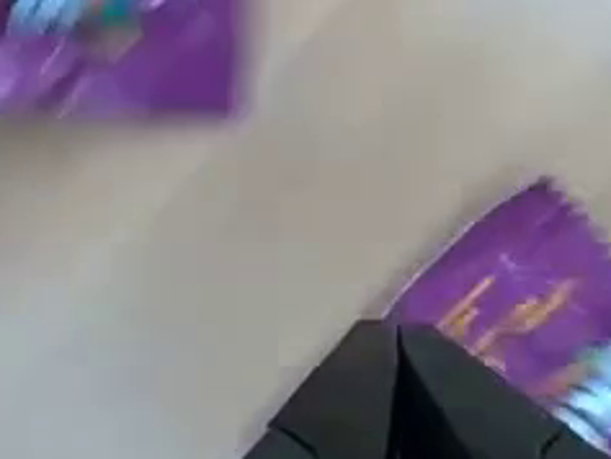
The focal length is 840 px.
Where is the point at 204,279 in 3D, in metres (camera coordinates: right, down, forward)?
(-0.020, 0.010, 0.166)

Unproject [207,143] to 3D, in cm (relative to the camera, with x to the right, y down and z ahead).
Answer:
(-1.9, -1.7, 16.1)

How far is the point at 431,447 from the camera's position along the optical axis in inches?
3.20

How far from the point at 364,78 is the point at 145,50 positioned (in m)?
0.042

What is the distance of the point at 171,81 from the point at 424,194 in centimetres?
5.4

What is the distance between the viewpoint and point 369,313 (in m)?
0.170

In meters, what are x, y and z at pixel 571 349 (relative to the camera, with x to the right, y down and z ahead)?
(0.056, 0.025, 0.175)

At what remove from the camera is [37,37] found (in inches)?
5.79

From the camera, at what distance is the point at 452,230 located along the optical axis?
0.168 m

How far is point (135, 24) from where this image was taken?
152 mm

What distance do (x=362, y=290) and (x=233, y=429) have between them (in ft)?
0.128

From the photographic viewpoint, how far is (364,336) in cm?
9.9

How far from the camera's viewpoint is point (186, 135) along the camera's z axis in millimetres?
160

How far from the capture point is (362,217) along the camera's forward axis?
166mm

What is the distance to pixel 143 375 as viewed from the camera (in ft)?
0.552

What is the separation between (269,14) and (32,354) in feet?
0.265

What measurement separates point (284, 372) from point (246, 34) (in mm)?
67

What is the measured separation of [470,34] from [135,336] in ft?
0.291
